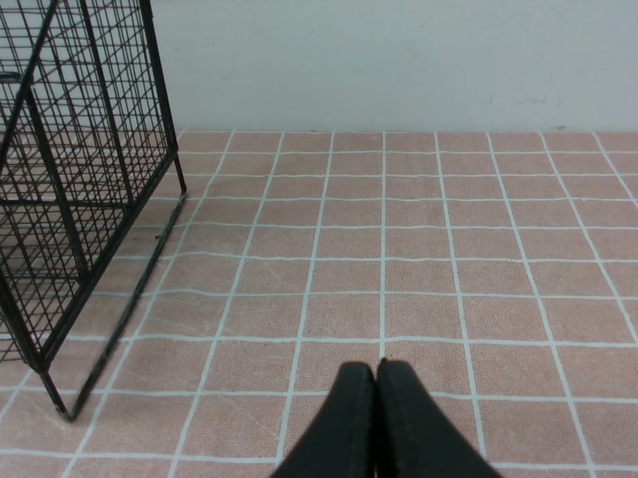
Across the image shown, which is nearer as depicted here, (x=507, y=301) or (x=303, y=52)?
(x=507, y=301)

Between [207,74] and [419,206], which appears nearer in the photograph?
[419,206]

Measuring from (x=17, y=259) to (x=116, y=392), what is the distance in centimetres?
16.2

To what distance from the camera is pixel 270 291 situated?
40.5 cm

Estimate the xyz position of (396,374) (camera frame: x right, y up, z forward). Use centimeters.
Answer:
(1.4, -2.4, 10.5)

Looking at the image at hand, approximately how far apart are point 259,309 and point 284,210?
11.8cm

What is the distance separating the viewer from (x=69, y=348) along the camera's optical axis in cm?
37.1

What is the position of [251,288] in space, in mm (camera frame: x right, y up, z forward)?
(-45, -33, 409)

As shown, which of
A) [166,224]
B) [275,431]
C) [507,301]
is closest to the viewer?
[275,431]

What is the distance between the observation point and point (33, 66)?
0.284 m

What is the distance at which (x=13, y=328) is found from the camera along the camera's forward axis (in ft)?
0.954

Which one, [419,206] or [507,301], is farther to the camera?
[419,206]

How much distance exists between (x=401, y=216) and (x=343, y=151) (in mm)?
123

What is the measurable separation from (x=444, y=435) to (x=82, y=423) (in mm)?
288

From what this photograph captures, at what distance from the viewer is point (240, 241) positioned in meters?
0.453

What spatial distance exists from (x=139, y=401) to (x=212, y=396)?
3.9cm

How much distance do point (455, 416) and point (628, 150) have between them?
0.352 meters

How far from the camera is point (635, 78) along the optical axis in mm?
534

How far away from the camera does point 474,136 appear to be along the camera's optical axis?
0.576 m

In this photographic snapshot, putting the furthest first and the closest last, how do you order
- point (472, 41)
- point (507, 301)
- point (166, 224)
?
point (472, 41) > point (166, 224) > point (507, 301)

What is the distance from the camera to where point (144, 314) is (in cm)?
39.2

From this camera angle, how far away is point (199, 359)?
358 millimetres

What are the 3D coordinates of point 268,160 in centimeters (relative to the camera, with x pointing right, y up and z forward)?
(-4.6, 7.2, 55.7)
